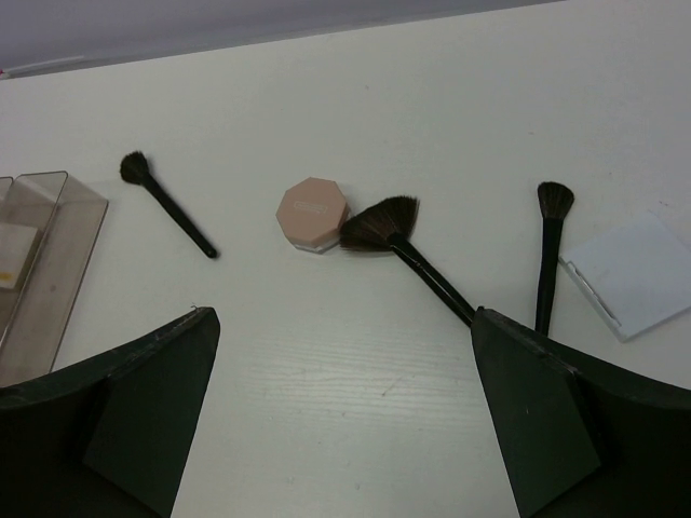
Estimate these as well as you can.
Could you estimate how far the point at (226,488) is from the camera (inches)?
roughly 13.2 in
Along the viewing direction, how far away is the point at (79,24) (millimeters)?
roughly 606 mm
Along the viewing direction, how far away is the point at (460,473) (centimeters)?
roughly 29.6 cm
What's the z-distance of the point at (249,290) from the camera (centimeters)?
roughly 39.9 cm
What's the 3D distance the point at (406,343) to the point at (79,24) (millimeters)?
roughly 647 mm
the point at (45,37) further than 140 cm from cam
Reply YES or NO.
NO
